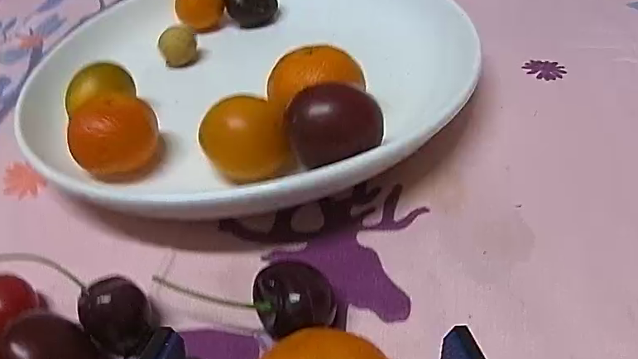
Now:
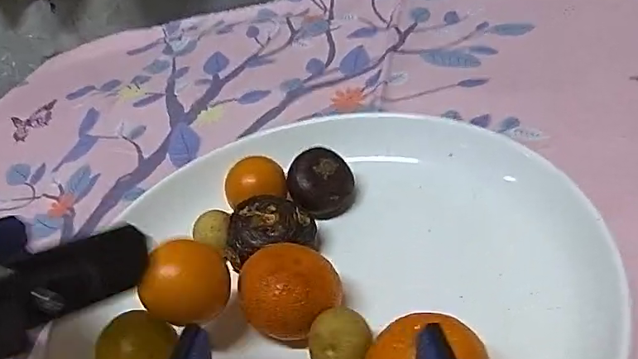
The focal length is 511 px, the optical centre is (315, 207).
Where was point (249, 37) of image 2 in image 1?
out of view
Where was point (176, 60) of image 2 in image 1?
out of view
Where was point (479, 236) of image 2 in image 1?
[372, 37]
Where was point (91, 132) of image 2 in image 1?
out of view
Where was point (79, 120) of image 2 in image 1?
out of view
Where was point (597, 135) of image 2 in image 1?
out of view
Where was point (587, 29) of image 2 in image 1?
out of view
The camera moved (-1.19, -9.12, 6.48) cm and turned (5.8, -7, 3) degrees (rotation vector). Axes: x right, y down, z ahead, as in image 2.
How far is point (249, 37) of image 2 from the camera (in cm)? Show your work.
Match in image 1: out of view, so can't triangulate
Estimated depth ≈ 50.3 cm
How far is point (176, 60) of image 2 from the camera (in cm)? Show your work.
Match in image 1: out of view, so can't triangulate
Estimated depth ≈ 50.2 cm
